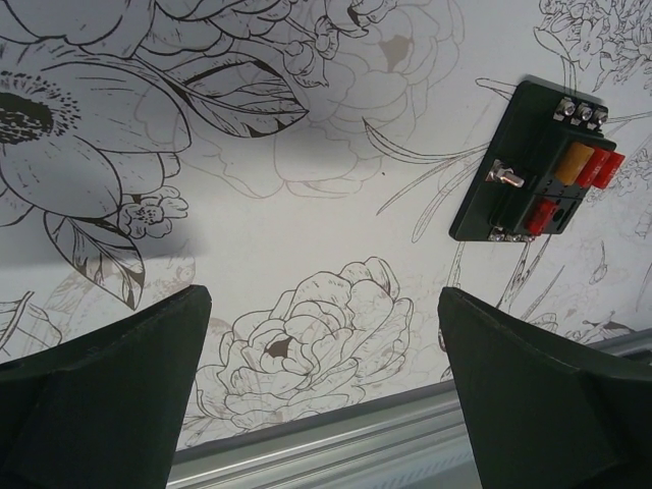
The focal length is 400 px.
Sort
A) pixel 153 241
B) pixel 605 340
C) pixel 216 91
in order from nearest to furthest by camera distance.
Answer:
pixel 216 91, pixel 153 241, pixel 605 340

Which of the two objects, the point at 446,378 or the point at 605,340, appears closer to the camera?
the point at 446,378

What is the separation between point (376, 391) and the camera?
28.7 cm

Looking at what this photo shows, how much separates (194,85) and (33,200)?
0.210 ft

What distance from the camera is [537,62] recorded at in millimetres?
181

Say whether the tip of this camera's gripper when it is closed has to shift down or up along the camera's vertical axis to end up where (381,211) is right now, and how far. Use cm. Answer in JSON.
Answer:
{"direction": "up", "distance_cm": 3.5}

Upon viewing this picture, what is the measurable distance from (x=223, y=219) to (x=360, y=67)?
79mm

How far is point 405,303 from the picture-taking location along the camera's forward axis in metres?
0.242

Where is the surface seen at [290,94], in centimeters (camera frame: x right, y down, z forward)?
(-1.3, -5.5, 14.3)

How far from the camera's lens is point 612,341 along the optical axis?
0.446 m

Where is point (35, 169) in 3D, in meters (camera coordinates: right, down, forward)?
(-0.091, -0.024, 0.123)

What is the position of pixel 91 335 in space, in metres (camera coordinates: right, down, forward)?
(-0.057, 0.022, 0.096)

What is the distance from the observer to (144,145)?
133mm

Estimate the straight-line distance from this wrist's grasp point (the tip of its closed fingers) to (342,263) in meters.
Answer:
0.054

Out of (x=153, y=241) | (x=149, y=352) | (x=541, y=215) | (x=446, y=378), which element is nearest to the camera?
(x=149, y=352)

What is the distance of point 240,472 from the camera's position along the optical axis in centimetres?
26.8

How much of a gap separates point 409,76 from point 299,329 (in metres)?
0.135

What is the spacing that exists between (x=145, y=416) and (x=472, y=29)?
0.177m

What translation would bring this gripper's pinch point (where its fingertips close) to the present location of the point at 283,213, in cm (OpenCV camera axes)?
(-1.2, -3.2, 2.1)

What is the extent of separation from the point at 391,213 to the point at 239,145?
0.275 ft

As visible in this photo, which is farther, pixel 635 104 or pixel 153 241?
pixel 635 104

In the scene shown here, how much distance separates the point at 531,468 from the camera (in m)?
0.083

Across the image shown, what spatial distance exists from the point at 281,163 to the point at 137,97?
5.5 cm

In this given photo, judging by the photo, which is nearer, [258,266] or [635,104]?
[258,266]

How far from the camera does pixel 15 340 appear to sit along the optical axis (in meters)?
0.152

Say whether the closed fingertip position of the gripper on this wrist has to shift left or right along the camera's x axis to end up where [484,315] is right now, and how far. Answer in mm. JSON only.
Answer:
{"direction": "right", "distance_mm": 49}

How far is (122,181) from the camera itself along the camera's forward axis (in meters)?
0.136
